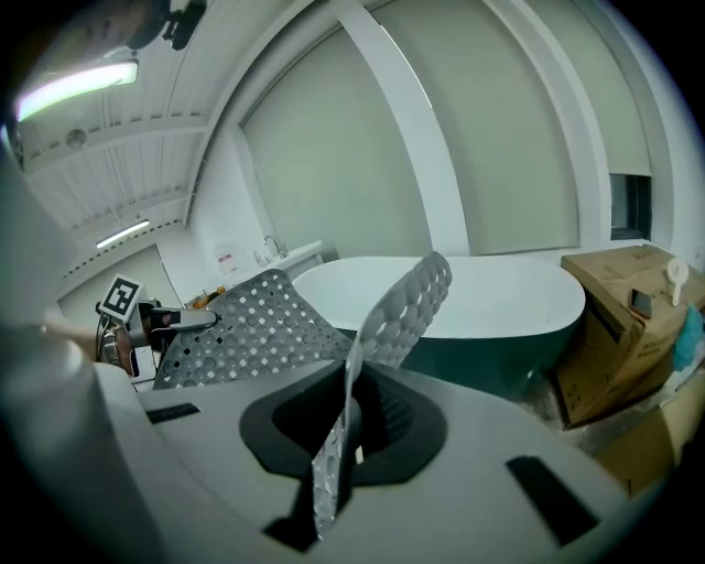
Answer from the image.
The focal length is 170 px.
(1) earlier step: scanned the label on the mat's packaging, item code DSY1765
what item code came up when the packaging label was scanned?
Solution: the item code was DSY1765.
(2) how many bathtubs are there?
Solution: there's one bathtub.
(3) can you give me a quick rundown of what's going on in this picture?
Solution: a gripper is holding a grey, bumpy mat with holes in it, and another gripper-like device with a square black and white marker is over on the left. behind the mat there's a bathtub that's white inside and dark green outside, with cardboard boxes to the right. the room has white walls and pale blinds or panels along the back.
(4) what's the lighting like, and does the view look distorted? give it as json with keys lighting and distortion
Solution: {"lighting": "indoor, lit by ceiling strip lights", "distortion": "strong fisheye curve with dark corners"}
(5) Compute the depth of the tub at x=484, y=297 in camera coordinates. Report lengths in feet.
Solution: 1.9
